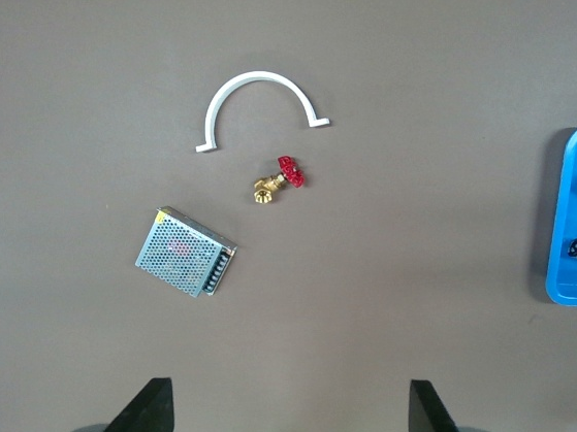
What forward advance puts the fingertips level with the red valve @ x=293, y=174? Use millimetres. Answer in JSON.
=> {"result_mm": 419}
